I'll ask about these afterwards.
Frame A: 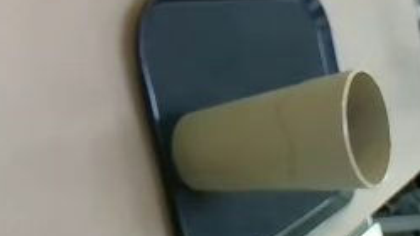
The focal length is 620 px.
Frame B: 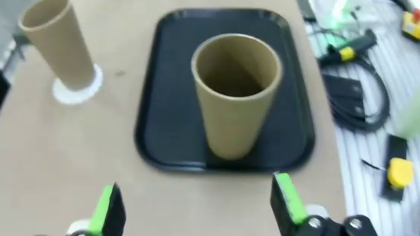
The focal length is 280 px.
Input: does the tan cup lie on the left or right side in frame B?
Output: Left.
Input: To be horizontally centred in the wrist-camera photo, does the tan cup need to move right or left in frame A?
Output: Left.
